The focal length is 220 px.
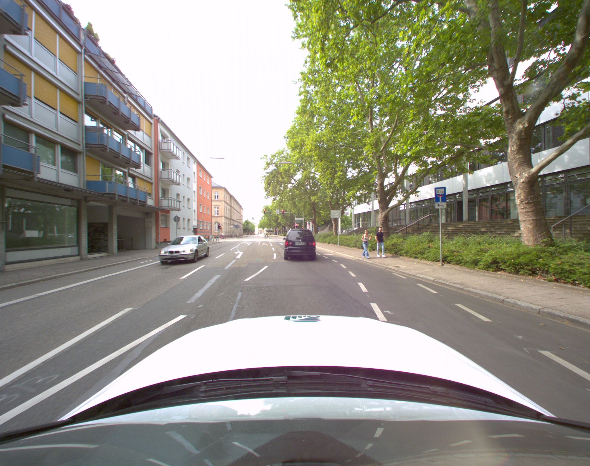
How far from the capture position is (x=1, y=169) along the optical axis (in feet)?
24.2

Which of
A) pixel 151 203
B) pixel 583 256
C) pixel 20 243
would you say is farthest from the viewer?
pixel 151 203

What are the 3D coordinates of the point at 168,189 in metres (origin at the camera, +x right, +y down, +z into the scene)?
(-13.90, -4.41, 23.43)

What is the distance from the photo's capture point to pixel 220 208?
5916cm

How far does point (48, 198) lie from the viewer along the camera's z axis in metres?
10.6

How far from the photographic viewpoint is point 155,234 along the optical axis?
20.7 metres

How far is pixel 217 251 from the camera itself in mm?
18235

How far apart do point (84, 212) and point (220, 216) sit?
4744cm

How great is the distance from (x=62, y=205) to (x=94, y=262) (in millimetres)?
3291

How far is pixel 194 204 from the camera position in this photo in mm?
33141

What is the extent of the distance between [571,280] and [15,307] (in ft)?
42.7

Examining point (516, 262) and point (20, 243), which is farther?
point (20, 243)

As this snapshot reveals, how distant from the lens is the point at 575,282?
17.8 feet

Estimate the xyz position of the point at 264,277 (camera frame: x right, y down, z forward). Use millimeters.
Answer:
(-1159, 1530, 7448)

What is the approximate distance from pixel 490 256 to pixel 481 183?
1806 centimetres

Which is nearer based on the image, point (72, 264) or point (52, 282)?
point (52, 282)

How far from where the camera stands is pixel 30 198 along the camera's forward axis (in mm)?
9743

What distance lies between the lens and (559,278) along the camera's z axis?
18.9ft

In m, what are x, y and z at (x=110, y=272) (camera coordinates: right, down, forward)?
(-8.07, 1.70, 9.45)

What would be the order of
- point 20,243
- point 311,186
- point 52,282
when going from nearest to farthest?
point 52,282 < point 20,243 < point 311,186

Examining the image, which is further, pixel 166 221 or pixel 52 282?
pixel 166 221

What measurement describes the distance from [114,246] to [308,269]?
14315 millimetres

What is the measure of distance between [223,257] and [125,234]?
12526 millimetres
